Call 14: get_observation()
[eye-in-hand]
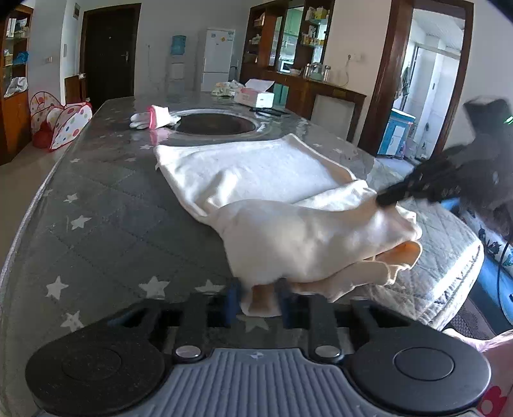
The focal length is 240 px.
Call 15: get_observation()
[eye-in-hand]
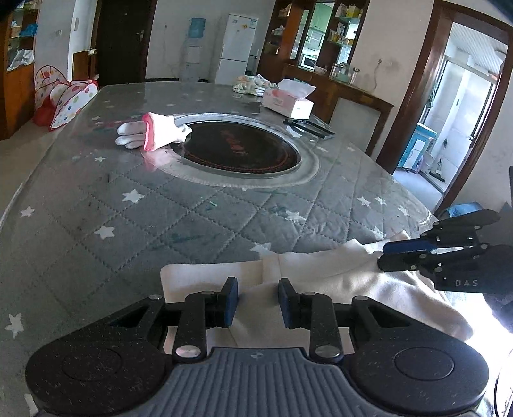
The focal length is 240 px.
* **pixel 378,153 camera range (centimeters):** 204
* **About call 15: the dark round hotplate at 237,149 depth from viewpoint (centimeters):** 38
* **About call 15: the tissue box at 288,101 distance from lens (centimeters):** 57
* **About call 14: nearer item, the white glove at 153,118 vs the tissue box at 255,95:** white glove
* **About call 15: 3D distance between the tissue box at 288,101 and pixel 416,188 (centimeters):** 264
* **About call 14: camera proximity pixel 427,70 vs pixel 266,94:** pixel 266,94
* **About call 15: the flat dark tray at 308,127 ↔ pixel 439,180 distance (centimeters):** 378
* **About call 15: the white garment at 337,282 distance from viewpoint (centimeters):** 18
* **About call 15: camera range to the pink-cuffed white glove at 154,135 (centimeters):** 30
